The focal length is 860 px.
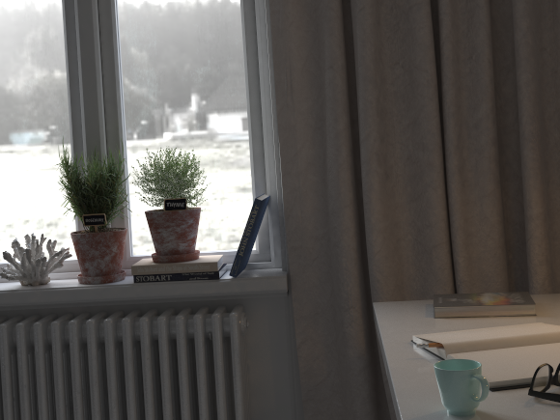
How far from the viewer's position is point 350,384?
2.22 m

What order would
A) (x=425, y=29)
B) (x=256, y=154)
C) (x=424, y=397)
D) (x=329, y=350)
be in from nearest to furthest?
(x=424, y=397) → (x=425, y=29) → (x=329, y=350) → (x=256, y=154)

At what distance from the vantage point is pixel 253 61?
2411 millimetres

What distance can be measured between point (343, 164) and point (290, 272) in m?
0.33

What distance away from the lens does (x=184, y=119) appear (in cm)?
246

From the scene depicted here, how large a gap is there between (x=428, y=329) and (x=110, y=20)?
131cm

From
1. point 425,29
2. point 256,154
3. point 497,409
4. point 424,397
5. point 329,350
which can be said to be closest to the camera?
point 497,409

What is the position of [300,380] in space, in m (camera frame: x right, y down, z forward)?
(0.05, 0.45, 2.30)

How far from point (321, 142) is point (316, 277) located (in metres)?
0.35

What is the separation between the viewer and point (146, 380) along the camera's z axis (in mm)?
2261

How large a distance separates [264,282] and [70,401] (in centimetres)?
63

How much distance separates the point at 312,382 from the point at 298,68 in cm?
83

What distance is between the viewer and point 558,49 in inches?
84.2

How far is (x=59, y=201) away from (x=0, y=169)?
20cm

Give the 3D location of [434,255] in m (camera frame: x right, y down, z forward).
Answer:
(0.39, 0.11, 2.17)

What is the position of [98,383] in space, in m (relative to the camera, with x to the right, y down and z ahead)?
(-0.48, 0.45, 2.28)

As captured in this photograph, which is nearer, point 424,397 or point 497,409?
point 497,409

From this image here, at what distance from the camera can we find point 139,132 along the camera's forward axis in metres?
2.47

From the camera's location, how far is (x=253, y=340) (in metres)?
2.37

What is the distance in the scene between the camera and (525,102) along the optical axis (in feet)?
6.90

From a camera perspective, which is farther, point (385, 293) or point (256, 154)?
point (256, 154)

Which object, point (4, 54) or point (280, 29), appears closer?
point (280, 29)

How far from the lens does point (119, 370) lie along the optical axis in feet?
7.58
